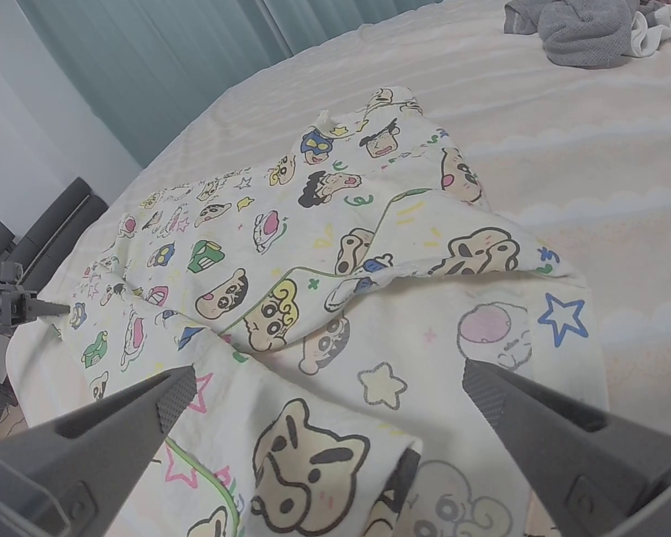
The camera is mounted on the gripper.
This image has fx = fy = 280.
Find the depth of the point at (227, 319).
Approx. 202 mm.
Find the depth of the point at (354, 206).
Approx. 213 mm.
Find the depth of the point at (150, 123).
Approx. 1659 mm.
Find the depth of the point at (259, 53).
Approx. 1215 mm.
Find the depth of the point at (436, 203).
Approx. 165 mm.
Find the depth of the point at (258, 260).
Approx. 229 mm.
